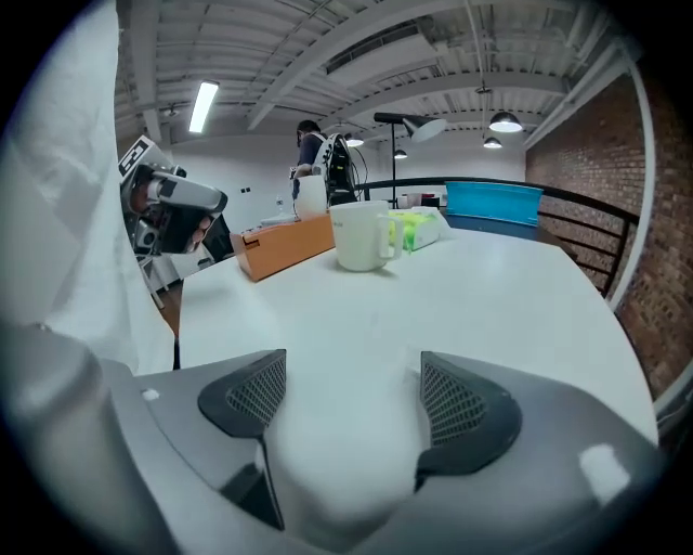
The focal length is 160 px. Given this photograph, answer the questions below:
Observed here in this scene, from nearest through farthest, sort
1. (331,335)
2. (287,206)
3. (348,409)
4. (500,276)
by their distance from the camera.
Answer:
(348,409) < (331,335) < (500,276) < (287,206)

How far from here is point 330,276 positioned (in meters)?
0.253

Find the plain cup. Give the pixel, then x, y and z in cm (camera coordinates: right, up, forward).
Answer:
(363,234), at (2.2, 5.4, 22.0)

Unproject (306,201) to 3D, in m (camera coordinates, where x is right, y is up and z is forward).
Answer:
(-0.084, 0.152, 0.320)

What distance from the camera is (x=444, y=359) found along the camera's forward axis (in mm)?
70

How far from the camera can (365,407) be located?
0.287ft

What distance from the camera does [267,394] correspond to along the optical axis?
0.072 meters

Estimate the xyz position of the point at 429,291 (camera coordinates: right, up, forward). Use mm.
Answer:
(100, -21, 188)

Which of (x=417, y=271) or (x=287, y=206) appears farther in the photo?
(x=287, y=206)

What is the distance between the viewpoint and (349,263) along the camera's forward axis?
25.4 centimetres

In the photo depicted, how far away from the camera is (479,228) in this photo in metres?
0.427

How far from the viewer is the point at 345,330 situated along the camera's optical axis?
15.2 centimetres

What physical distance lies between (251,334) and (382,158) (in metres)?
6.924

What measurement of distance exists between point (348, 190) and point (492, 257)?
3.916ft

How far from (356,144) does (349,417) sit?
4.525 m

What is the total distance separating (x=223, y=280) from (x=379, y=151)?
6.872 m

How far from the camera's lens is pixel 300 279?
0.258 metres

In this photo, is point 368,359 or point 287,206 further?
point 287,206
